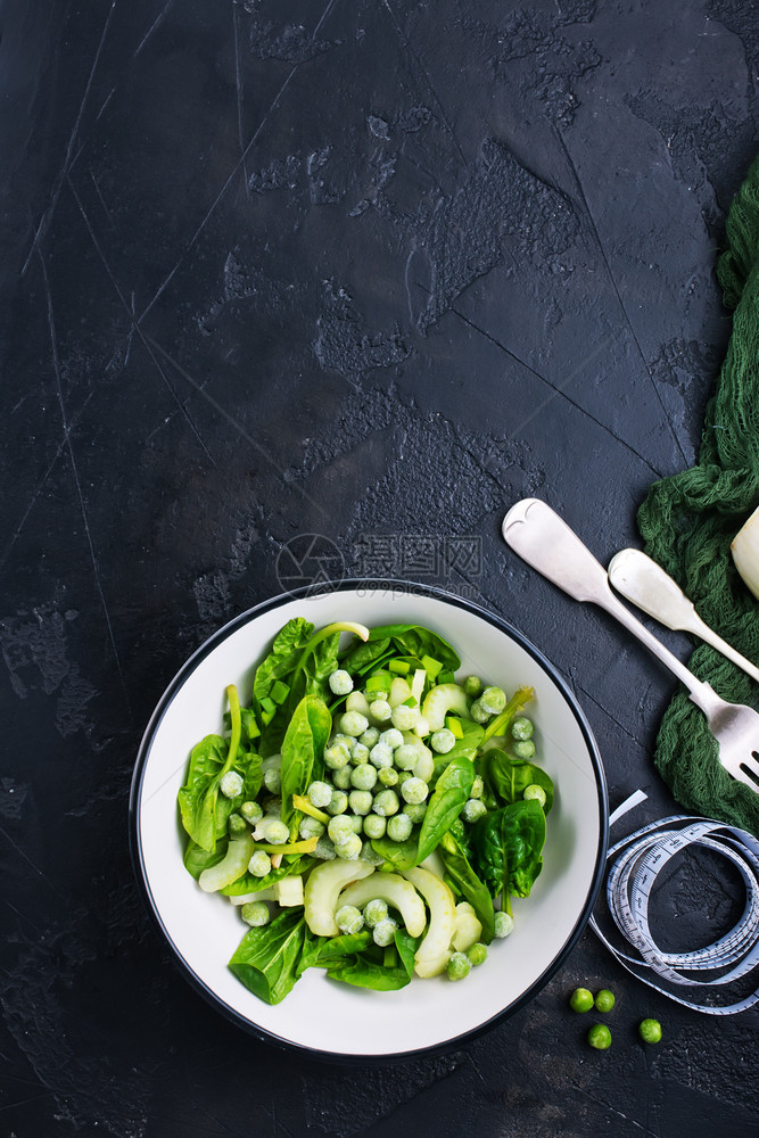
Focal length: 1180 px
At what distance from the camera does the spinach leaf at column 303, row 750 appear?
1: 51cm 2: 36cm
1
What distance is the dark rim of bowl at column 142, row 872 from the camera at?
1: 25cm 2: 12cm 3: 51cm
3
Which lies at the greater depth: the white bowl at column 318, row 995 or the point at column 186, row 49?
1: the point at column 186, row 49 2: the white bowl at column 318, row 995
1
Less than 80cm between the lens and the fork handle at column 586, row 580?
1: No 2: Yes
2
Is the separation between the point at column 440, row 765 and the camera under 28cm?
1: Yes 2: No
2
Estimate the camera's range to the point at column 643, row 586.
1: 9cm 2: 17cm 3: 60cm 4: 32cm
3
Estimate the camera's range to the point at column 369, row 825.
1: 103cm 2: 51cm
2
